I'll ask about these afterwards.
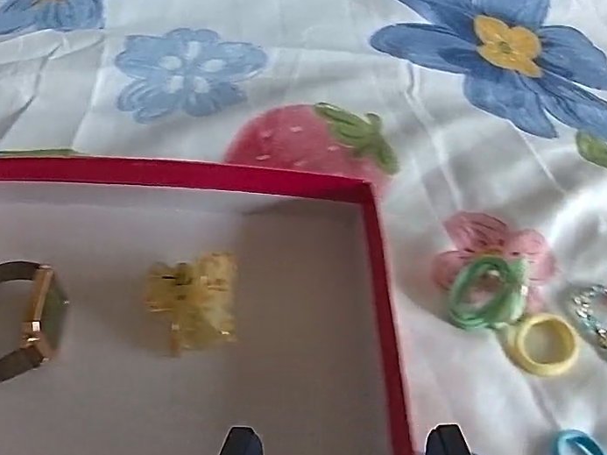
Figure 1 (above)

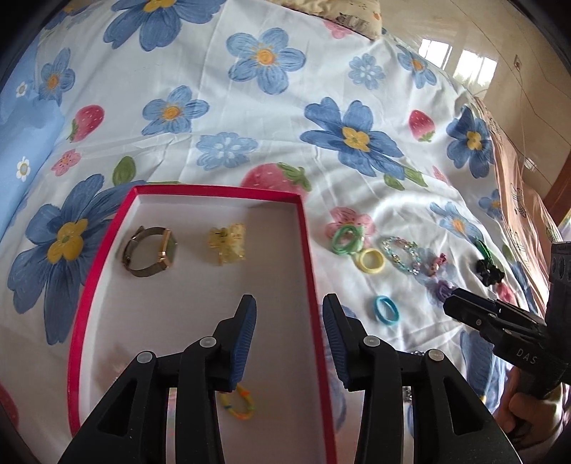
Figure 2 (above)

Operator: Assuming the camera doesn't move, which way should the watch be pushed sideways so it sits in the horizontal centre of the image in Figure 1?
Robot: right
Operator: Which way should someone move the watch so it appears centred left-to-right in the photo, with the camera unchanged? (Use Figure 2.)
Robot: right
